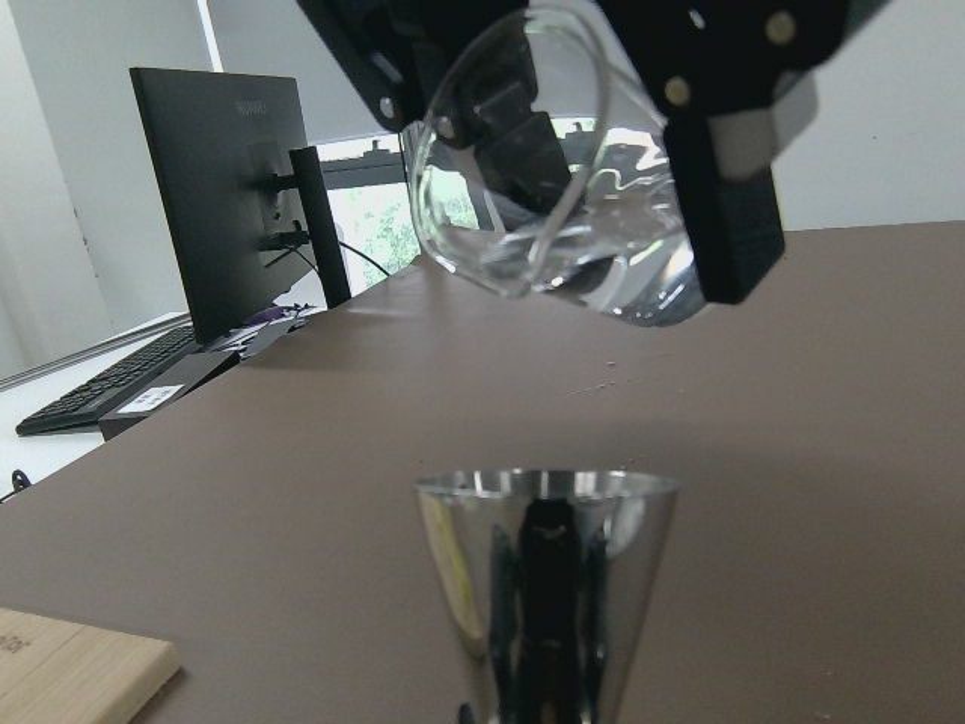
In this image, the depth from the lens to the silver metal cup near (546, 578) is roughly 13 centimetres.
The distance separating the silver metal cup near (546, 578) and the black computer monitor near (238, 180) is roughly 95 centimetres.
